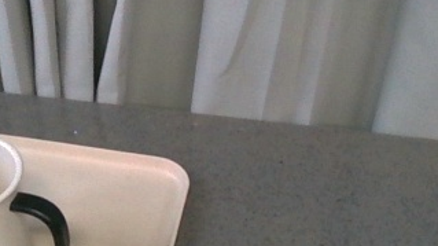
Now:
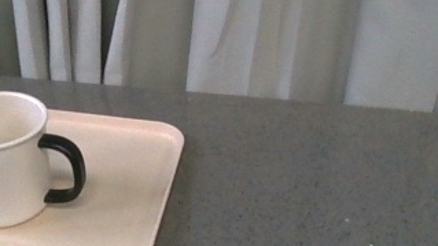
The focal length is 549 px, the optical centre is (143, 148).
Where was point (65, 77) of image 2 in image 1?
[53, 93]
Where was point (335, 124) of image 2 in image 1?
[364, 157]
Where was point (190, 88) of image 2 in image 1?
[196, 109]
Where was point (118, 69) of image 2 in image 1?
[114, 85]
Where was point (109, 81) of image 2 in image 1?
[103, 99]
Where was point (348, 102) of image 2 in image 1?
[378, 129]
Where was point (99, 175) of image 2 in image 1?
[88, 227]
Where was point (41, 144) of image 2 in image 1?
[14, 208]
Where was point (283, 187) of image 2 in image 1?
[307, 245]
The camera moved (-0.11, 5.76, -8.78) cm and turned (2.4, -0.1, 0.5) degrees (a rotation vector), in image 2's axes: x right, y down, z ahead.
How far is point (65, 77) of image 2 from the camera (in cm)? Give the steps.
In image 1: (53, 93)
Lens distortion: small
With the camera's turn undone = (53, 93) rotated by (-2.4, 0.1, -0.5) degrees = (54, 117)
Shift in y = 117 - 77 = 40 px
Pixels from centre = 117 - 148 = -31 px
Depth = (focal length · move down - pixels from centre · move ahead) / shift = (549 · 5.76 - (-31) · (-8.78)) / 40 = (3162.24 - 272.18) / 40 = 2890.06 / 40 = 72.3 cm
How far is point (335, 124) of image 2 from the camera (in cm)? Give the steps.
In image 1: (364, 157)
Lens distortion: small
With the camera's turn undone = (364, 157) rotated by (-2.4, 0.1, -0.5) degrees = (366, 178)
Shift in y = 178 - 124 = 54 px
Pixels from centre = 178 - 148 = 30 px
Depth = (focal length · move down - pixels from centre · move ahead) / shift = (549 · 5.76 - 30 · (-8.78)) / 54 = (3162.24 - (-263.4)) / 54 = 3425.64 / 54 = 63.4 cm
